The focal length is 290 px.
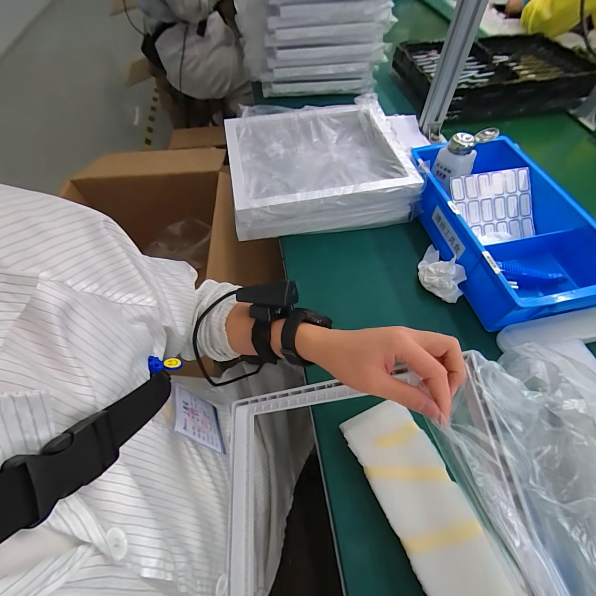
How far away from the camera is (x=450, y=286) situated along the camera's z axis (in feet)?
1.418

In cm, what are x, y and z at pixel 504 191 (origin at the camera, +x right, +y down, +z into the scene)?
(35.7, -18.3, 48.7)

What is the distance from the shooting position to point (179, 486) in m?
0.283

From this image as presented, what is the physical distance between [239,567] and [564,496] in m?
0.343

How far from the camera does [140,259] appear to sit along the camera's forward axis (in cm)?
27.7

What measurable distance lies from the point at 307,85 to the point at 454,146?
0.502 m

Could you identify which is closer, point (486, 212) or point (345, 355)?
point (345, 355)

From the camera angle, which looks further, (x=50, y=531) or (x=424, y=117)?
(x=424, y=117)

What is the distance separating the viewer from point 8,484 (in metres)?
0.158

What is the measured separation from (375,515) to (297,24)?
36.86 inches

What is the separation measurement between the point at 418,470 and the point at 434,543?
59mm

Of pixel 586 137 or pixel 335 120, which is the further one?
pixel 586 137

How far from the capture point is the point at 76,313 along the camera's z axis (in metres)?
0.210

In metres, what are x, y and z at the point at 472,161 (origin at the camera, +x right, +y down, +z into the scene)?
(0.297, -0.231, 0.482)

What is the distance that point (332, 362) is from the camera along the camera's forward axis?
0.292 m

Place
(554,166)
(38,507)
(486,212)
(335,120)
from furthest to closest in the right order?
(554,166) → (335,120) → (486,212) → (38,507)

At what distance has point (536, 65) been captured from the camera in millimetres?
733

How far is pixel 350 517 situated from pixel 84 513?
0.825 ft

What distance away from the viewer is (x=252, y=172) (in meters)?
0.518

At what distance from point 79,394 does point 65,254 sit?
0.100 m

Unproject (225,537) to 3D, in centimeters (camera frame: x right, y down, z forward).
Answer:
(-8.3, 27.6, 34.6)

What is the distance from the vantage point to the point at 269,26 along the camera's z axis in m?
0.693

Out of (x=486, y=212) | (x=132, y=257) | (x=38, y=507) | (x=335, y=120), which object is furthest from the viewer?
(x=335, y=120)
